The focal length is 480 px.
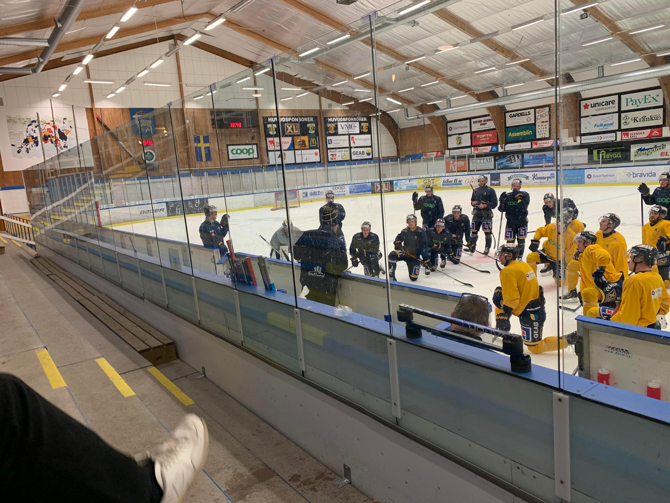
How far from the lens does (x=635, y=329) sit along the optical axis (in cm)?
285

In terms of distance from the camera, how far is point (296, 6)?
51.5 ft

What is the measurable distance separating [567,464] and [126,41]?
76.4 feet

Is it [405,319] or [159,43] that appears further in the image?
[159,43]

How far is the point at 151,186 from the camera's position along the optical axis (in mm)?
6121

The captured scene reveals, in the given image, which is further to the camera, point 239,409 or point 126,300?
point 126,300

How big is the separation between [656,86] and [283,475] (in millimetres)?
3245

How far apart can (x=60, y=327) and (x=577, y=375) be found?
6.93 m

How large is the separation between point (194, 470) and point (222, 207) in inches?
145

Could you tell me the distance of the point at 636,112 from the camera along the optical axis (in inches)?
81.3

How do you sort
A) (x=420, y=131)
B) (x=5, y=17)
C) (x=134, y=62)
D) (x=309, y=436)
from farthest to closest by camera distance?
(x=134, y=62)
(x=5, y=17)
(x=309, y=436)
(x=420, y=131)

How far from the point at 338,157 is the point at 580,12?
154 centimetres

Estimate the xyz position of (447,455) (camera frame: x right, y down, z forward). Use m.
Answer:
(0.57, 1.04, 2.45)

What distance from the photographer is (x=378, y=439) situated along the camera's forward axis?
2926 mm

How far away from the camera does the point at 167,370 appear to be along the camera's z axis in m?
5.48

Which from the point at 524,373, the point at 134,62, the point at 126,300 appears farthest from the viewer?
the point at 134,62

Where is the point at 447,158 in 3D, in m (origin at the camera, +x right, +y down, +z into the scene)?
(0.70, -0.58, 2.99)

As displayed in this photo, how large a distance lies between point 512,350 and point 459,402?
445 millimetres

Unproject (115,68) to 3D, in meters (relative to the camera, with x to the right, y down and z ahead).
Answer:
(-9.96, -8.30, 21.86)

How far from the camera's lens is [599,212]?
235 cm

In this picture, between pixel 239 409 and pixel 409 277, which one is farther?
pixel 239 409

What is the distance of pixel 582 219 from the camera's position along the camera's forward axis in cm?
200

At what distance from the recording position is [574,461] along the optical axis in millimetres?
1910
